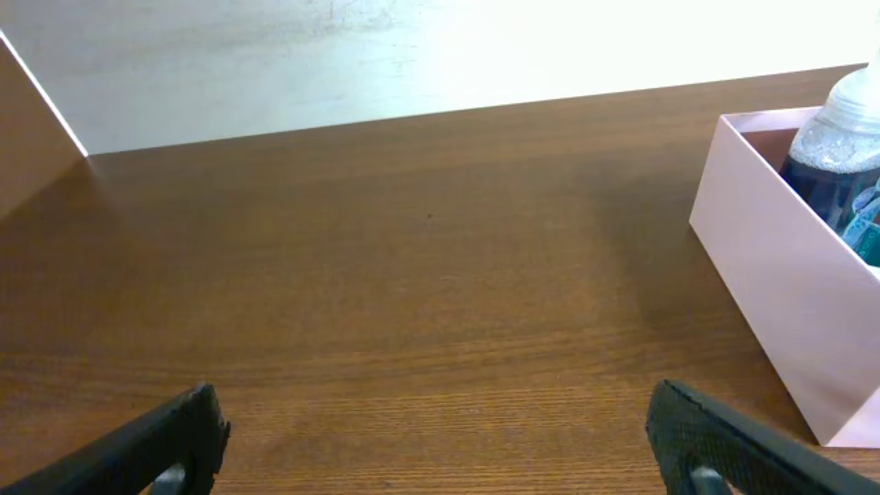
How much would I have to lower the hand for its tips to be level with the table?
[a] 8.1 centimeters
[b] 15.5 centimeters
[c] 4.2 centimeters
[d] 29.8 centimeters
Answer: b
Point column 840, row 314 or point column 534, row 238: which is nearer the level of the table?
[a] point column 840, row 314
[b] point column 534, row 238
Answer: b
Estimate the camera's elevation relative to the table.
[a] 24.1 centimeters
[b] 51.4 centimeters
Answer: a
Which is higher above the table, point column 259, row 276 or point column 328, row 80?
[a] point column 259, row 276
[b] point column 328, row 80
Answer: b
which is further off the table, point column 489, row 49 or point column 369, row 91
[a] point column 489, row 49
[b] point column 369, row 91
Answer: a
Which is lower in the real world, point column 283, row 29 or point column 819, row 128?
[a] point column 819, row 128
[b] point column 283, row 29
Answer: a
